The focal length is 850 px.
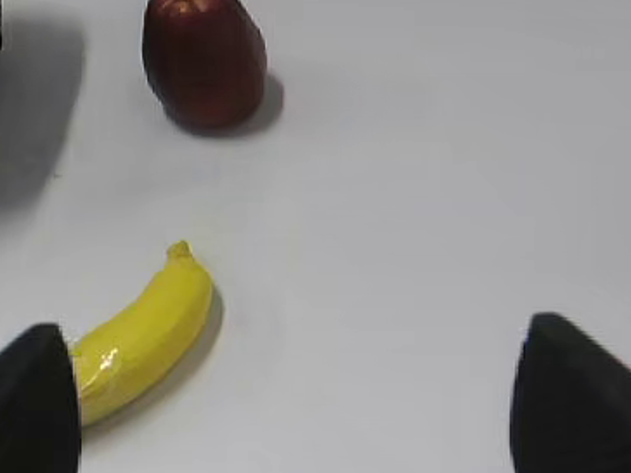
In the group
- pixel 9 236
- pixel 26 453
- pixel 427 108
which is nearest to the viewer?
pixel 26 453

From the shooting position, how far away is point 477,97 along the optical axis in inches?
20.77

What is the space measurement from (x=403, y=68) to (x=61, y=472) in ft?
1.521

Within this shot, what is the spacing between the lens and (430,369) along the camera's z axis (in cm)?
40.5

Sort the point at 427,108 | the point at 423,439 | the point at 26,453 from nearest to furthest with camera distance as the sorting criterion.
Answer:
the point at 26,453
the point at 423,439
the point at 427,108

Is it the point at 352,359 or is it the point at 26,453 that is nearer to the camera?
the point at 26,453

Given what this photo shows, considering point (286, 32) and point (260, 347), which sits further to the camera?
point (286, 32)

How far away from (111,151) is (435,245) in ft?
0.650

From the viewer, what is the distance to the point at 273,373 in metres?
0.405

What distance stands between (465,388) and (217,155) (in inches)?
7.92

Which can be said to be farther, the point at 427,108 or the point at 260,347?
the point at 427,108

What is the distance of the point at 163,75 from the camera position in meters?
0.485

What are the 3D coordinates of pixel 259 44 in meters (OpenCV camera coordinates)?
(-0.033, -0.114, 0.500)

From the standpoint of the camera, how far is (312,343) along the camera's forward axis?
0.415 meters

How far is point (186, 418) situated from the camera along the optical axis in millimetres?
390

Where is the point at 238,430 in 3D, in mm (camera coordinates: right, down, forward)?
(-35, 87, 386)

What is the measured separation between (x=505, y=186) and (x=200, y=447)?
0.731 feet

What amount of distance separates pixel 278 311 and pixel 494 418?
0.381ft

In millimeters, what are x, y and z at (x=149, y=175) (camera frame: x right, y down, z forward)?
(-95, -35, 488)

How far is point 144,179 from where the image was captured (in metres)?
0.486

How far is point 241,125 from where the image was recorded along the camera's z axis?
51.4 centimetres

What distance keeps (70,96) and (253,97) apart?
0.121 meters

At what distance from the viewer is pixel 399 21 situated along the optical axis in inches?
22.73
